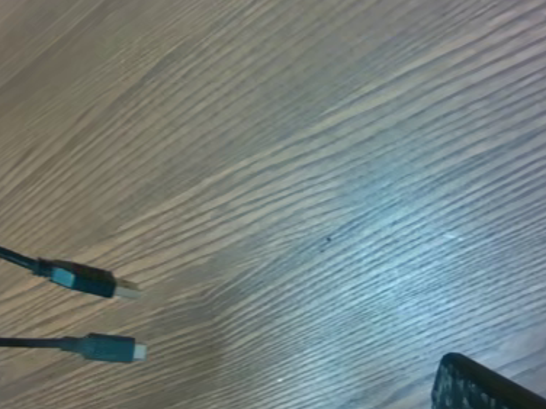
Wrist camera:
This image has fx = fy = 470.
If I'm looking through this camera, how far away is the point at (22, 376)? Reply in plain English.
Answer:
Roughly 34.2 centimetres from the viewpoint.
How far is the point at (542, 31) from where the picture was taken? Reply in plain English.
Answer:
The camera is 28.4 centimetres from the point at (542, 31).
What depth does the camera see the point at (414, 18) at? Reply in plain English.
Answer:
Approximately 31.2 centimetres.
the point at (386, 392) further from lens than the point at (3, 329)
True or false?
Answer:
False
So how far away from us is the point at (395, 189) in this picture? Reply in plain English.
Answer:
It's roughly 28.8 centimetres from the lens.
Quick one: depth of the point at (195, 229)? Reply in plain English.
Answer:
Its depth is about 32.5 centimetres.
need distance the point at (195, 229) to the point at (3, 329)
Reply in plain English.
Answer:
I'd say 19.1 centimetres.
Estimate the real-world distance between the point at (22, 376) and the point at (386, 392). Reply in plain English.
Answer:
They're about 26.8 centimetres apart.
